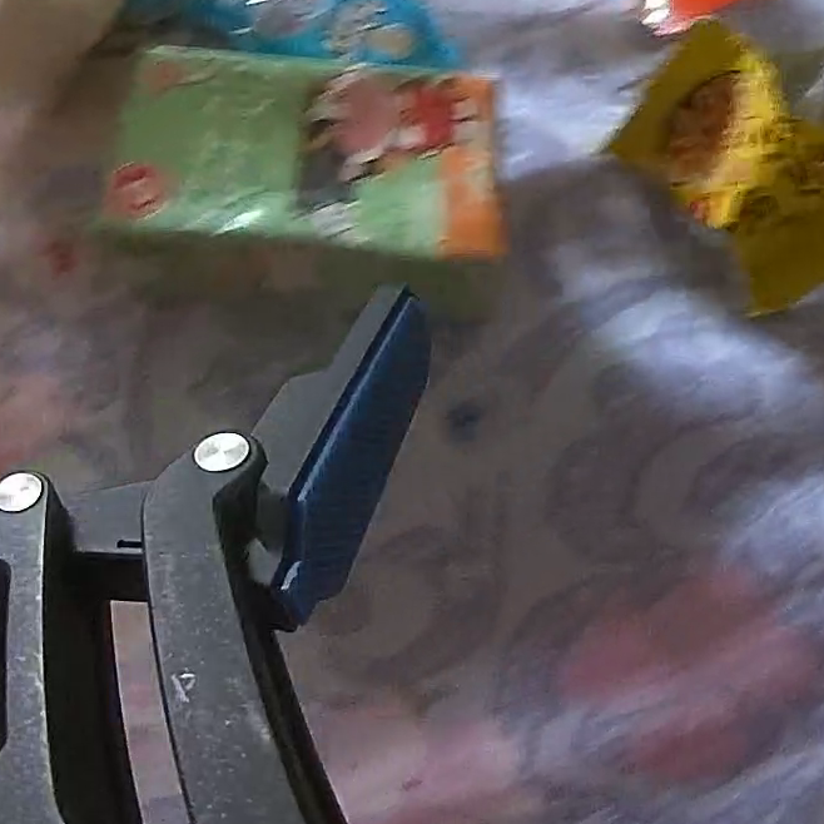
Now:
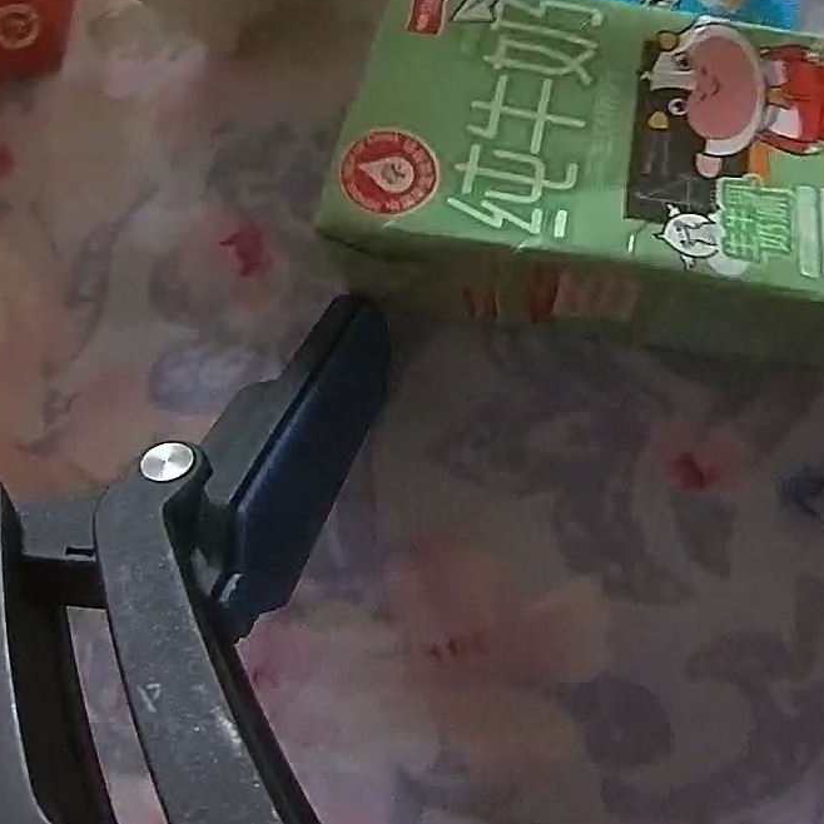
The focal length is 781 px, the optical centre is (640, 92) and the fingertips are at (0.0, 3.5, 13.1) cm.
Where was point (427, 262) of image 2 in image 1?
[168, 253]
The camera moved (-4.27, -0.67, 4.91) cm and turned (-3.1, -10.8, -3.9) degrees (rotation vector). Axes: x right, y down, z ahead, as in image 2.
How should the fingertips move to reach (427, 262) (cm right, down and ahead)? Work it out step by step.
In image 1: (168, 253)
Lens distortion: too large to triangulate
Depth: about 10.8 cm
Right of the camera: about -3.1 cm
Down from the camera: about 2.5 cm
From the fingertips = (right, down, depth) - fingertips = (-3.1, 2.5, 10.8) - (0.0, 3.5, 13.1) = (-3.1, -1.0, -2.3) cm
Would the fingertips close on that exact spot? maybe
